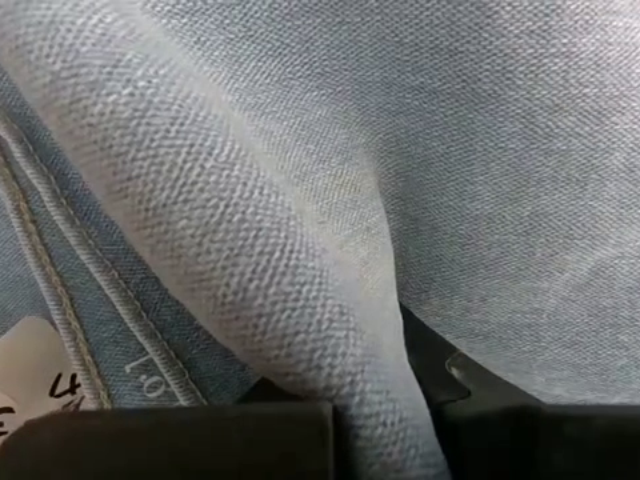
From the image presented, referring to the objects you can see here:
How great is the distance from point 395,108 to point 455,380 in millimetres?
63

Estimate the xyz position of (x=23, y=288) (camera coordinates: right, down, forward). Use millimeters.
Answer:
(-78, 13, 113)

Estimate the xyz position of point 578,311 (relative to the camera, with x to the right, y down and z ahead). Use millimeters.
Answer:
(65, 18, 108)

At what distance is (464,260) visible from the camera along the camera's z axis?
0.348 feet

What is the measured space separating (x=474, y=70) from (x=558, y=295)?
0.06 meters

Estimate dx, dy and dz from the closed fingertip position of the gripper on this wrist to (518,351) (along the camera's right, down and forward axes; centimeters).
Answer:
(4.1, 0.9, 0.2)

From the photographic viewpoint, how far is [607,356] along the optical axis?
4.35 inches

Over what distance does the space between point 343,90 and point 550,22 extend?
0.05m

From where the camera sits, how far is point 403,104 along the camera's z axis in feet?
0.33

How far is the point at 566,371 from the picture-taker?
11.2 centimetres

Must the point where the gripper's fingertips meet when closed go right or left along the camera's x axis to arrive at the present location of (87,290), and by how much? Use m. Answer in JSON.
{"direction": "left", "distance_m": 0.068}

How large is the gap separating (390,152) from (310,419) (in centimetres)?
7.8

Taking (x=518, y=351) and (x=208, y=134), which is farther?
(x=518, y=351)

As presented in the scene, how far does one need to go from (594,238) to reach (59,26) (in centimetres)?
11.7

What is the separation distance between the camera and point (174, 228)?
6.4 cm

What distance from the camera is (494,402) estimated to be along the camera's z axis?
0.06 metres

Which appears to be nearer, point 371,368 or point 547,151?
point 371,368

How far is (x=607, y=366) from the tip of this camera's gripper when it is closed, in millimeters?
66

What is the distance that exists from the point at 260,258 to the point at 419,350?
0.03m

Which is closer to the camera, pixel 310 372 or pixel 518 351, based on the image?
pixel 310 372

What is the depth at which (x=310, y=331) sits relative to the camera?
0.06 m

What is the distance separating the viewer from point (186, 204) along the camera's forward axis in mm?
63

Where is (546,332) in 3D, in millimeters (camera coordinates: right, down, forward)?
(58, 24, 109)

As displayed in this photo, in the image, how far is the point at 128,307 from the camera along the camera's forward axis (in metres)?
0.10
